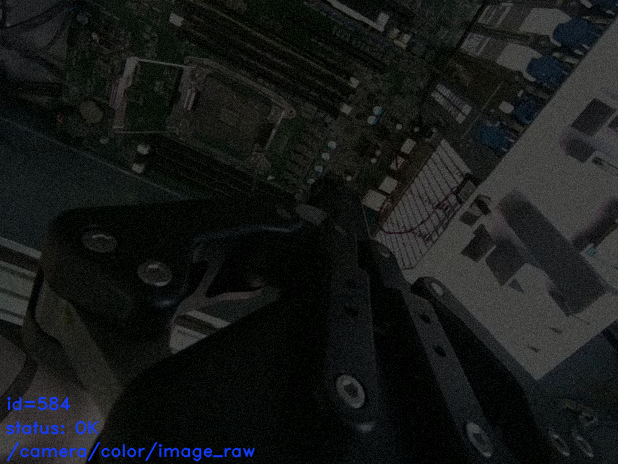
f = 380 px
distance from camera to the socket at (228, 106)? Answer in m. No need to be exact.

0.33 m

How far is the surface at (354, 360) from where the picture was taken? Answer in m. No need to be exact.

0.07 m

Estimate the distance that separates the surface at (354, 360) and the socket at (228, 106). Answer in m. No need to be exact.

0.30 m

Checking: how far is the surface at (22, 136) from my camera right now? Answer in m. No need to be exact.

0.34 m

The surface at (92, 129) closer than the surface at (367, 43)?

No

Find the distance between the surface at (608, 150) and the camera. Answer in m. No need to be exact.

0.36 m

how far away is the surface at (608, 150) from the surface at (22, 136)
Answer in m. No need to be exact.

0.54 m

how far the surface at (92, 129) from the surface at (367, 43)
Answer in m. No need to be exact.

0.26 m

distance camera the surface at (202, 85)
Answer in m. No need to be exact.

0.32 m

